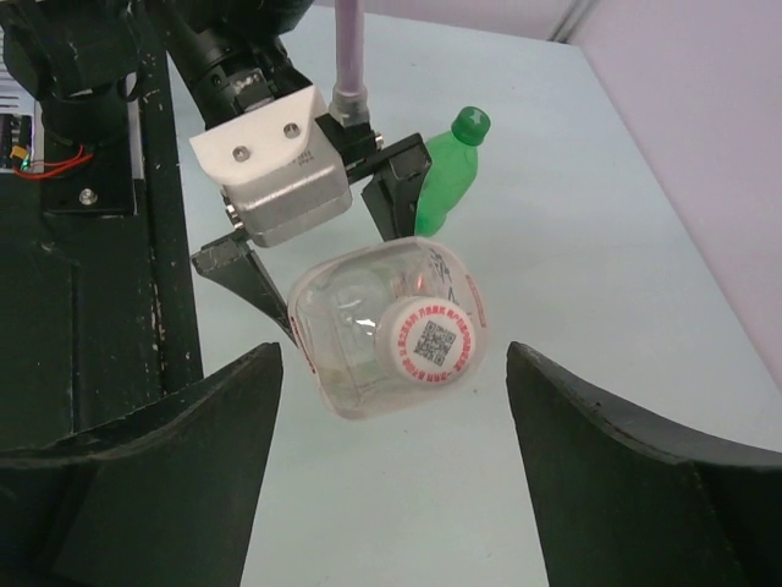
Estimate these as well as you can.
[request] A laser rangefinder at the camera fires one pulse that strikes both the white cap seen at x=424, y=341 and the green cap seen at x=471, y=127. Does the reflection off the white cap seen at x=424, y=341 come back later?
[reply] No
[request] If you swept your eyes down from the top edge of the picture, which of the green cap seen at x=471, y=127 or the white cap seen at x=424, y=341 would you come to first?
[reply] The green cap
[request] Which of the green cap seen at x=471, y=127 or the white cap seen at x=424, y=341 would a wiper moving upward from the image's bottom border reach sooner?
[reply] The white cap
